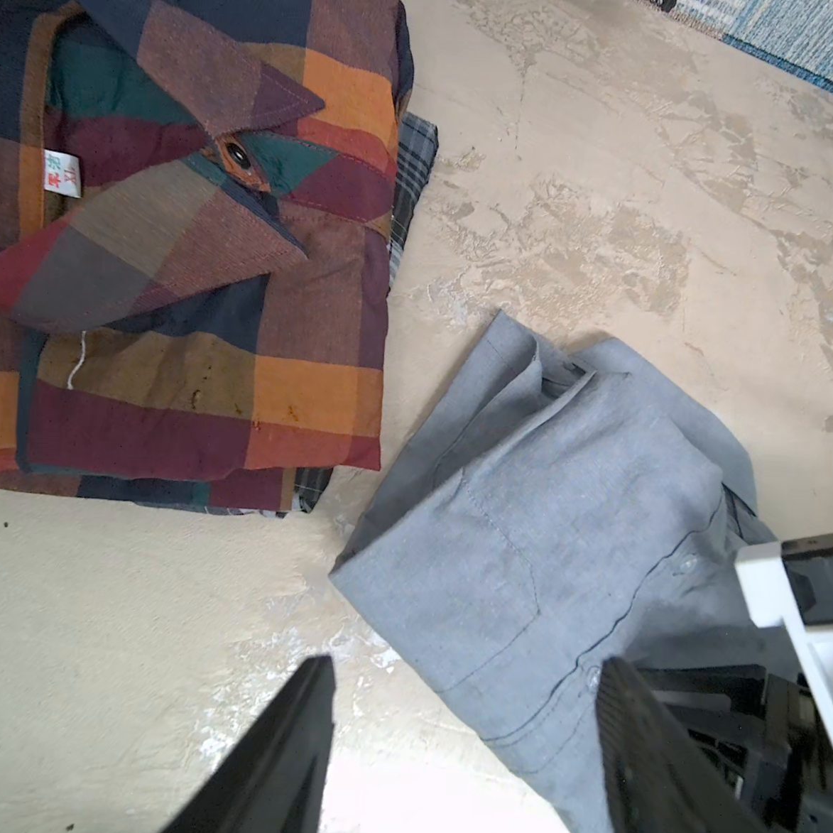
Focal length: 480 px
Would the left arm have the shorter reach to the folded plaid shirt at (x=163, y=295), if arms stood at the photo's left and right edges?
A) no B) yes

B

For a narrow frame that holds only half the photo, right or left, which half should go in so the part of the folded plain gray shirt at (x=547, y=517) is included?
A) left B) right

B

